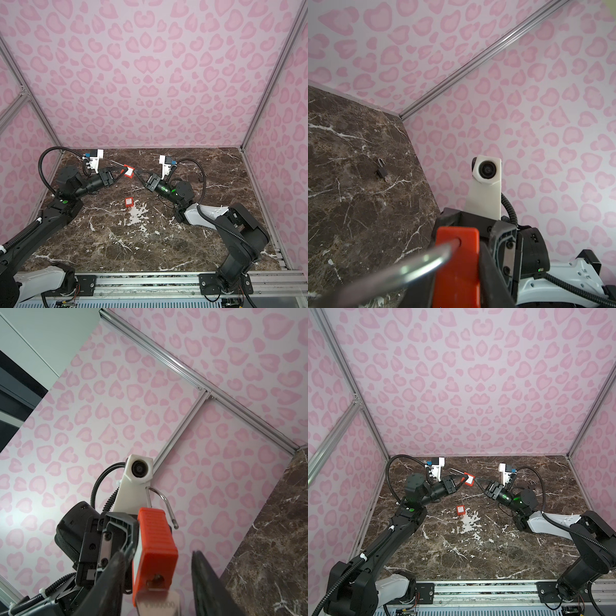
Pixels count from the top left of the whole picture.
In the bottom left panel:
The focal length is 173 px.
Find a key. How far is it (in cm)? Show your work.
Pixel: (156, 604)
Opposite edges: (135, 602), (180, 602)
Apparent size = 180 - 135 = 45 px
Real size ≈ 2.5 cm
Distance = focal length · real size / apparent size = 173 · 2.5 / 45 = 9.6 cm
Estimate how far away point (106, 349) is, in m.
0.756
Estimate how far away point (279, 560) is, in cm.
41.1
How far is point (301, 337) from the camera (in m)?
0.387
